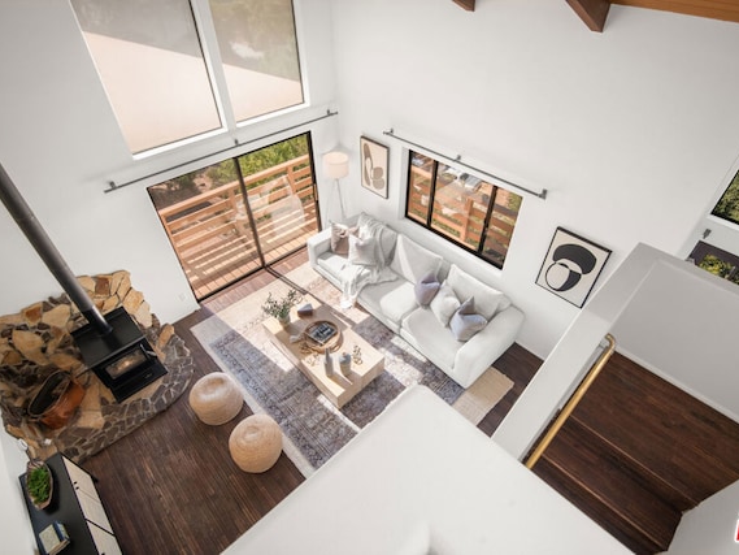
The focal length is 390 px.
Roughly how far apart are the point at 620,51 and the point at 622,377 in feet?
7.81

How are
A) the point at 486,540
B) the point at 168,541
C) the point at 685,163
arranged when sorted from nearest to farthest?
the point at 486,540, the point at 685,163, the point at 168,541

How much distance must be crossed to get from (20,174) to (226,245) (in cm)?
264

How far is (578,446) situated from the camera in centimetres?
197

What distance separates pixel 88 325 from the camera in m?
4.16

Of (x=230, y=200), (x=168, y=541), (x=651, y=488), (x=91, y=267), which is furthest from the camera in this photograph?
(x=230, y=200)

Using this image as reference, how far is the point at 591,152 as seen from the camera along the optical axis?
329cm

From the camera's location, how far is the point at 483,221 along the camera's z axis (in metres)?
4.68

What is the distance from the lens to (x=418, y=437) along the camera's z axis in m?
0.73

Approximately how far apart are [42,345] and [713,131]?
6.02 m

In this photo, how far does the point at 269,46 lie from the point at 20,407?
4.58 meters

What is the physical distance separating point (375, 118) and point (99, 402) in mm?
4533

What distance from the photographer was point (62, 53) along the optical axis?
3293 millimetres

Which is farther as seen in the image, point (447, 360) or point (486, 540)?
point (447, 360)

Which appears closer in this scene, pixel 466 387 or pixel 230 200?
pixel 466 387

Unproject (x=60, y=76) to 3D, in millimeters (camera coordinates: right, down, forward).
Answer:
(-2565, -1673, 3344)

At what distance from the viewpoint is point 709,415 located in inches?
75.9

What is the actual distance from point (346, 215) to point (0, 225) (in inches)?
163

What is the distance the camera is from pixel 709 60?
2.50 meters

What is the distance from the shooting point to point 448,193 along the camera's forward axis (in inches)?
207

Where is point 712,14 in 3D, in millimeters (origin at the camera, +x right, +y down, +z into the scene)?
(2059, -1574, 2286)

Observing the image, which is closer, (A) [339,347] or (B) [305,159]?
(A) [339,347]

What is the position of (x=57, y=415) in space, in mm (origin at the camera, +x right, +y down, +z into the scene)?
(-3016, 1335, 3899)
